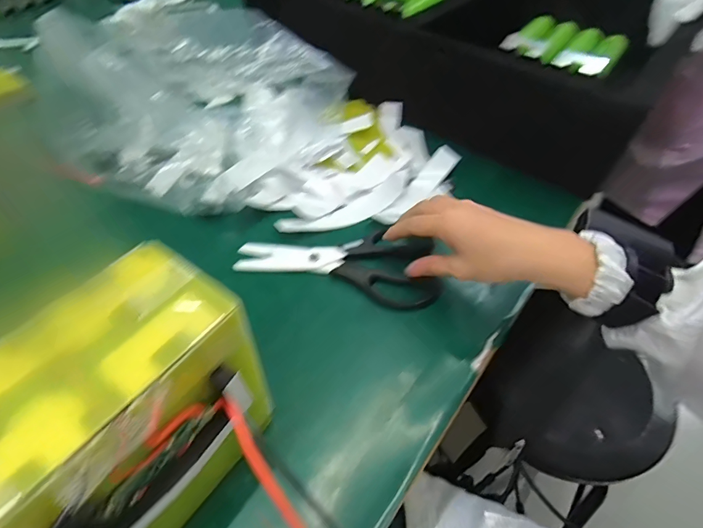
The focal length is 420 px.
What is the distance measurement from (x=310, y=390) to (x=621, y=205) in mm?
864

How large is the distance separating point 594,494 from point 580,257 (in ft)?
1.747

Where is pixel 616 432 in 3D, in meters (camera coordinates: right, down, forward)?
(0.369, 0.234, 0.585)

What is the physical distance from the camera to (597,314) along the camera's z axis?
309mm

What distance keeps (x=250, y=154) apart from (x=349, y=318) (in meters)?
0.215

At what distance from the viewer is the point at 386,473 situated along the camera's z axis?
294mm

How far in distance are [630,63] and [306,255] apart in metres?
0.570

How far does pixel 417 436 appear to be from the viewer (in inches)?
12.22

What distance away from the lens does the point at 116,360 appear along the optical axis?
184 mm

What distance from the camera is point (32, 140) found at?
434 millimetres

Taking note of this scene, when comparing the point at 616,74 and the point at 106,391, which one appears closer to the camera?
the point at 106,391

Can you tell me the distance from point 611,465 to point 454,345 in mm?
395

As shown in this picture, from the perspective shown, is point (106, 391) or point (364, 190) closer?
point (106, 391)

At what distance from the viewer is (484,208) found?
0.330 metres

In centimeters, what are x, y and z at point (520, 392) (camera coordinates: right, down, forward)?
(24.6, 18.7, 61.1)

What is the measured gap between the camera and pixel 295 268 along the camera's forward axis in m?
0.397

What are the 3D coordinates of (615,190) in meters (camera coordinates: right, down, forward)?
(0.549, -0.152, 0.874)

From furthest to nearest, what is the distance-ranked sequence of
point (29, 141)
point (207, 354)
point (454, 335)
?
point (29, 141)
point (454, 335)
point (207, 354)

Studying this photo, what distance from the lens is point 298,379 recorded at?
0.340 meters

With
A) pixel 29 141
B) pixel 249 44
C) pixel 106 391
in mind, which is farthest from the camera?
pixel 249 44

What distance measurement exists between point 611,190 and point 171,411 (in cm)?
94.6

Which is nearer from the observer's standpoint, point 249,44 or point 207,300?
point 207,300

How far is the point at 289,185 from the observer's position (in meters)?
0.464
